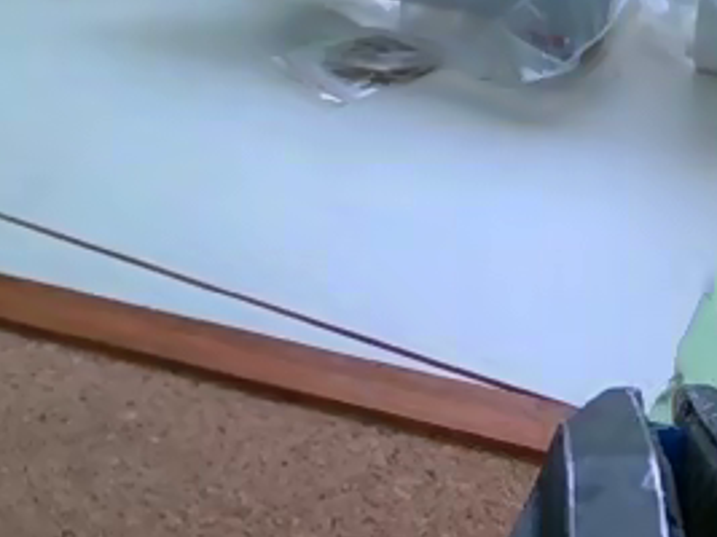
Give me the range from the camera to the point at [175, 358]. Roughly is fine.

0.28 meters.

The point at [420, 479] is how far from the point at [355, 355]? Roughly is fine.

0.07 meters.

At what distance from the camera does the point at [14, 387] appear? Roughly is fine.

0.27 meters.

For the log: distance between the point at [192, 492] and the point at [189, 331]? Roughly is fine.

0.06 meters.

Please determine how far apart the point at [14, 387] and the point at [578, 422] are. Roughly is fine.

0.22 meters.

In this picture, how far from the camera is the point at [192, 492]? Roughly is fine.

0.24 meters.

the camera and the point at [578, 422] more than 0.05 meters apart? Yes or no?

Yes.

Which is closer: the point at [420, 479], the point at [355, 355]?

The point at [420, 479].

